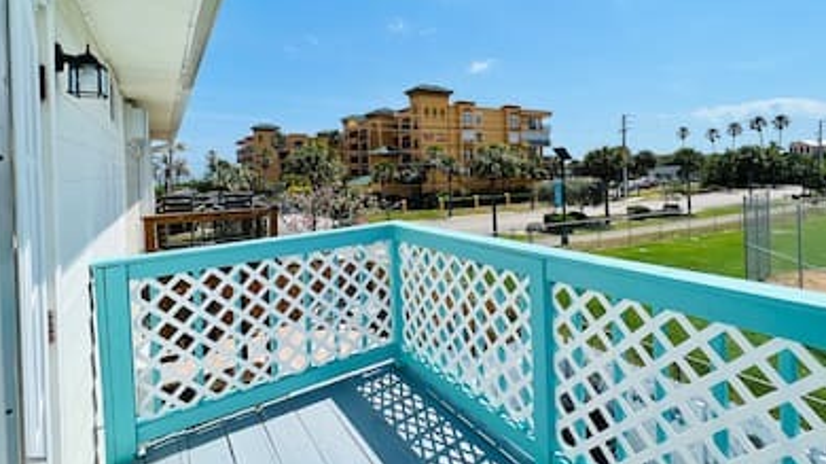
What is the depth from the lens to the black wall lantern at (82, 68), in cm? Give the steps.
Opposite edges: (88, 46), (88, 98)
True size parallel to the image plane ≈ 28.4 cm
Size in pixels = 98 - 46 = 52 px
Focal length ≈ 460 px
Depth = focal length * true size / size in pixels = 460 * 28.4 / 52 = 251.2 cm
